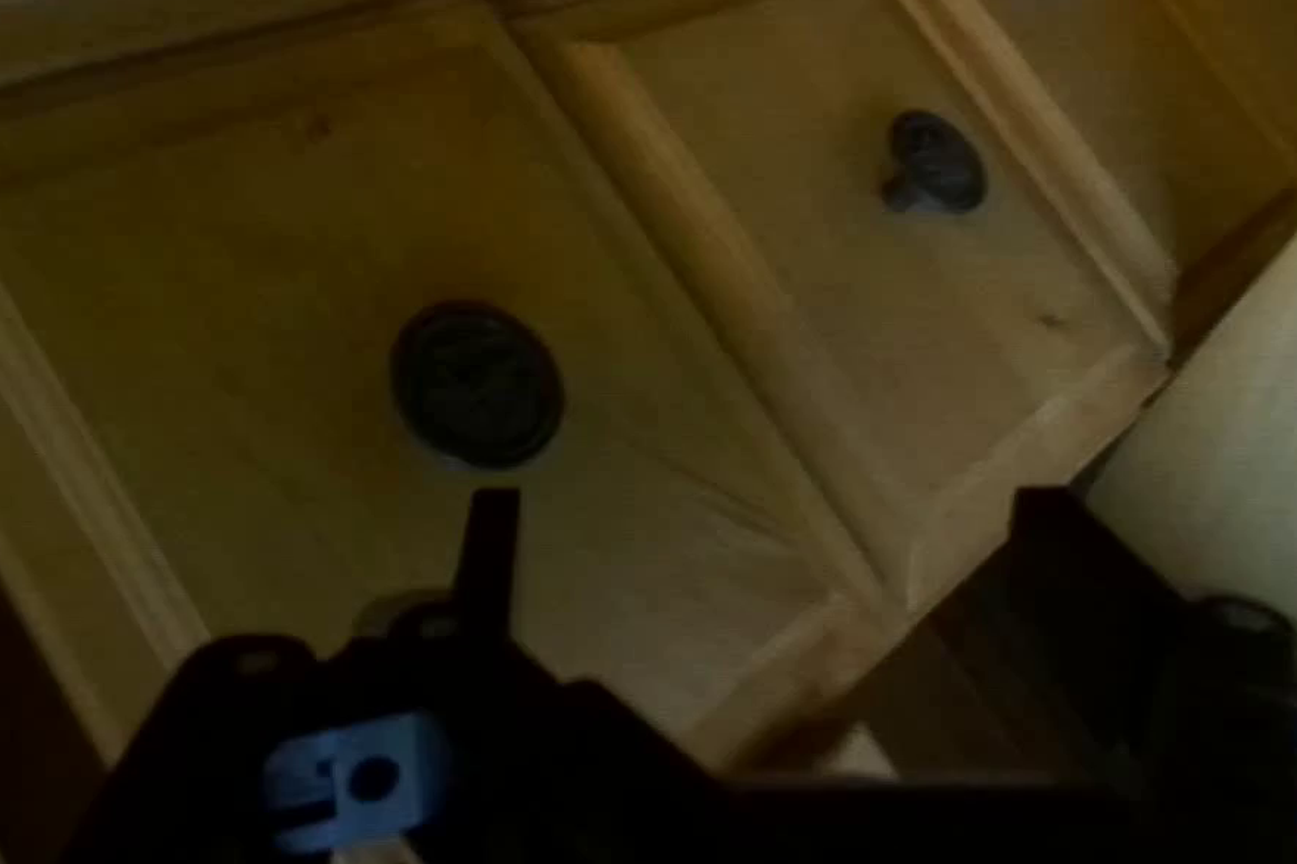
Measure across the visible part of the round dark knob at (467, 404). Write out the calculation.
True size: about 2.8 cm
Edge pixels: (443, 453), (512, 315)
Size in pixels = sqrt((512 - 443)^2 + (453 - 315)^2) = 154 px
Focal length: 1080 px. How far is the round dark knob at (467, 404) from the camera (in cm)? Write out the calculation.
Distance = focal length * true size / size in pixels = 1080 * 2.8 / 154 = 19.6 cm
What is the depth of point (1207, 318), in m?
0.333
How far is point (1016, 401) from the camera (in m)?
0.282
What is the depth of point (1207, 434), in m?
0.321
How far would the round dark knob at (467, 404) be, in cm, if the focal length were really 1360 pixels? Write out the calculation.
Distance = focal length * true size / size in pixels = 1360 * 2.8 / 154 = 24.7 cm
